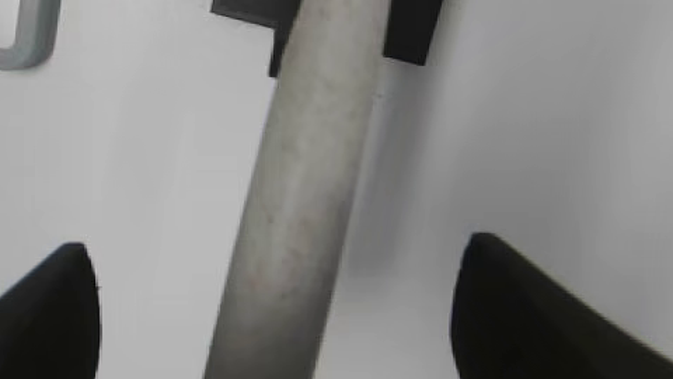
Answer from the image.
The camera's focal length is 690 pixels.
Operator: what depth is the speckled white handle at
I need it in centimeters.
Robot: 11
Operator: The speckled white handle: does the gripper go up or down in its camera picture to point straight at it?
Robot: up
